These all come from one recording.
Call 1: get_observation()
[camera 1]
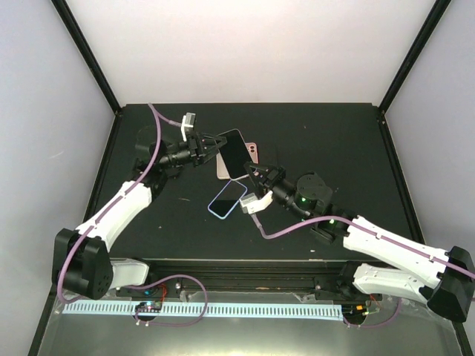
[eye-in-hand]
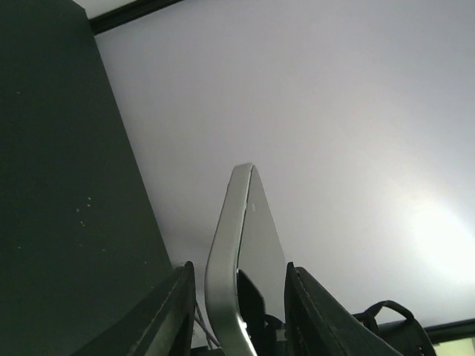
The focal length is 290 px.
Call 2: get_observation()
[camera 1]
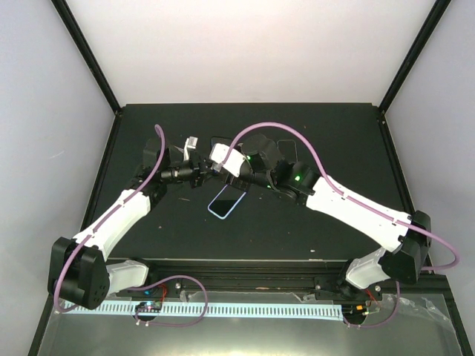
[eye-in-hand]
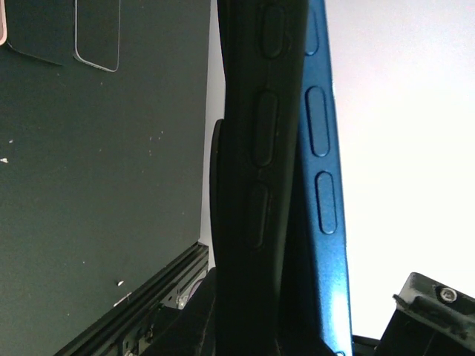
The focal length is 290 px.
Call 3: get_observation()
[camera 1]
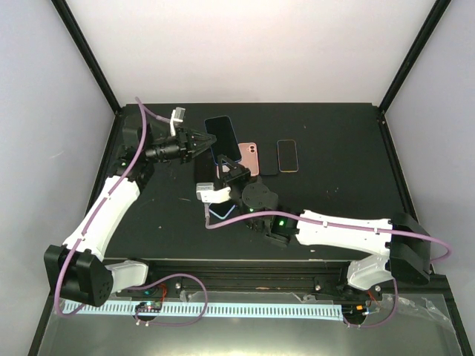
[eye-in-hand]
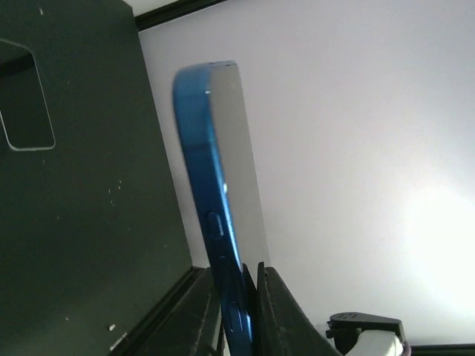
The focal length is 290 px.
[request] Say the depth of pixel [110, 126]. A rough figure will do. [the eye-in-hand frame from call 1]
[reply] 0.66 m
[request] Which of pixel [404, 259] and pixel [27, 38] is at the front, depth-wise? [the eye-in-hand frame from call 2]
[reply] Pixel [27, 38]
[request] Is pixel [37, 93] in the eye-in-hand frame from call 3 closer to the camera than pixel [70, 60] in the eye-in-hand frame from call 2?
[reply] No
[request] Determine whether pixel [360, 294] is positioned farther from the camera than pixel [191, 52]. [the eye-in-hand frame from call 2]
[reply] Yes
